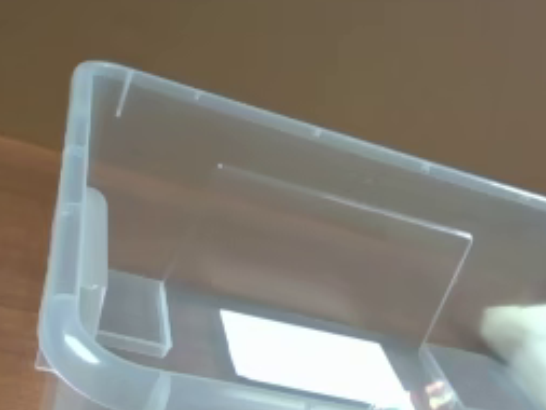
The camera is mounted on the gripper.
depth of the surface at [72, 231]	22.2 centimetres
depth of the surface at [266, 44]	59.3 centimetres
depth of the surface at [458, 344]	54.6 centimetres
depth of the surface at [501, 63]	64.8 centimetres
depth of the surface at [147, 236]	44.5 centimetres
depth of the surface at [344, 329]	50.4 centimetres
